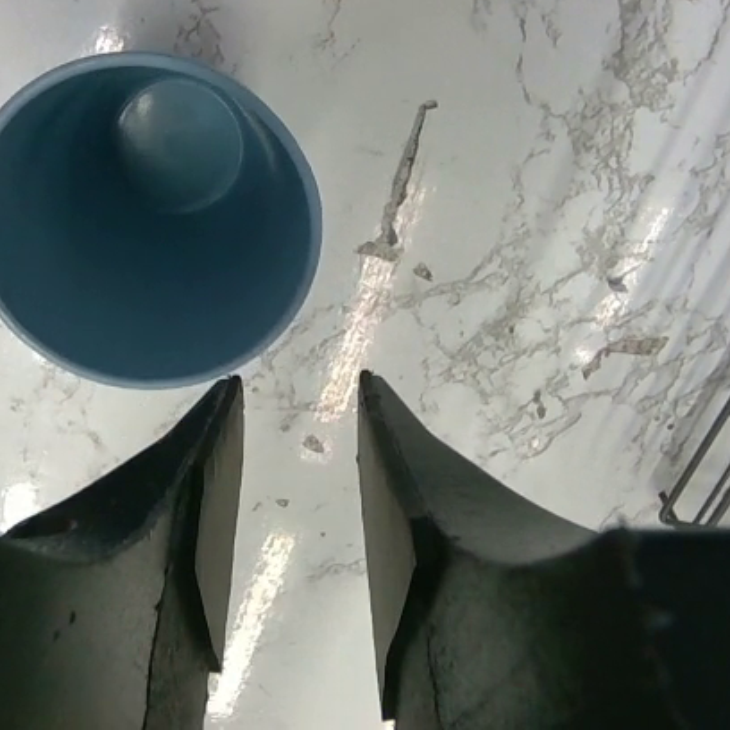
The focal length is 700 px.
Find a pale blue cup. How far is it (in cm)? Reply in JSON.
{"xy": [140, 220], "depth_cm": 24.8}
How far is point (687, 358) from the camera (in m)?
0.31
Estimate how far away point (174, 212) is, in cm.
25.9
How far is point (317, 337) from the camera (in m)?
0.29
